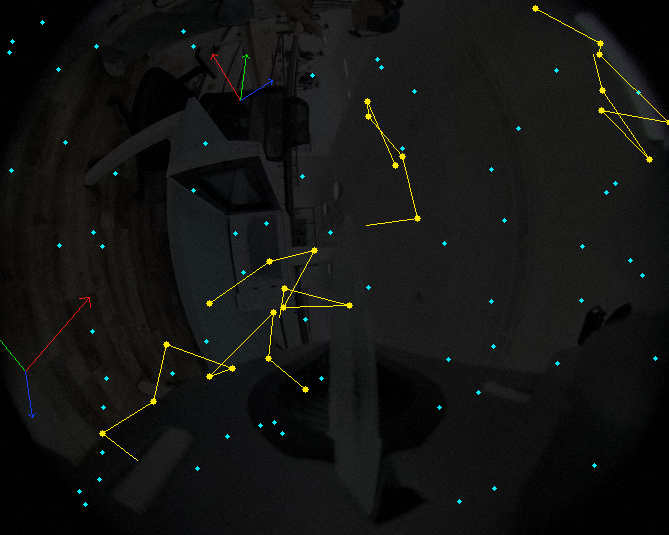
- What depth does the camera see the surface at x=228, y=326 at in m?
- approximately 0.50 m
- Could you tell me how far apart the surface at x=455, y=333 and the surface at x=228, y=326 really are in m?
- approximately 3.31 m
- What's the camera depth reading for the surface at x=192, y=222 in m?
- approximately 0.36 m
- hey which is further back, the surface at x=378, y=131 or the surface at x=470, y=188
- the surface at x=378, y=131
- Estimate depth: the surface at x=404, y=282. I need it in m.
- approximately 3.75 m
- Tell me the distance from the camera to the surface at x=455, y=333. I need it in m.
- approximately 2.35 m
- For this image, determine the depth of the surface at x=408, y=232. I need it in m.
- approximately 3.44 m
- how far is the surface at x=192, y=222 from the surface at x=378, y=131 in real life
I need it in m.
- approximately 4.16 m
